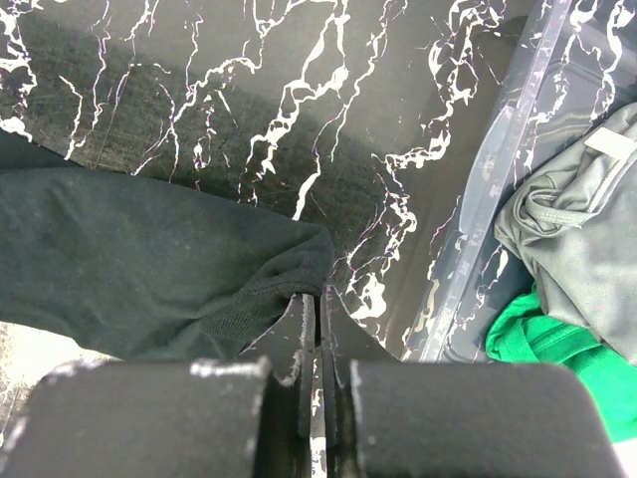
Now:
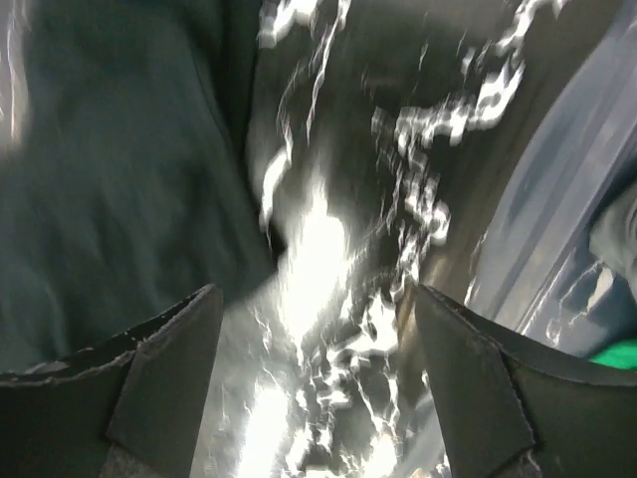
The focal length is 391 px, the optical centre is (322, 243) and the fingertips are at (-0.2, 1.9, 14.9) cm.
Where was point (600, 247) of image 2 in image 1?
[500, 231]
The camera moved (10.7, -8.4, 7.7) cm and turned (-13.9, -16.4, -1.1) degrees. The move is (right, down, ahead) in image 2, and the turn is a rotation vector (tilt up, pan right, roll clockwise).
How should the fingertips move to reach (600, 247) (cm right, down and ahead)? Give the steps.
In image 1: (500, 231)
Lens distortion: small
With the camera's turn undone = (500, 231) rotated by (13.9, 16.4, 1.1) degrees = (674, 125)
Shift in y = 125 - 247 = -122 px
Pixels from centre = 125 - 243 = -118 px
Depth = (focal length · move down - pixels from centre · move ahead) / shift = (391 · (-8.4) - (-118) · 7.7) / (-122) = (-3284.4 - (-908.6)) / (-122) = -2375.8 / (-122) = 19.5 cm
Right of the camera ≈ 14.1 cm
Down from the camera ≈ 0.2 cm
Offset = (right, down, depth) - fingertips = (14.1, 0.2, 19.5) - (-0.2, 1.9, 14.9) = (14.3, -1.7, 4.6) cm
Between the fingers? no
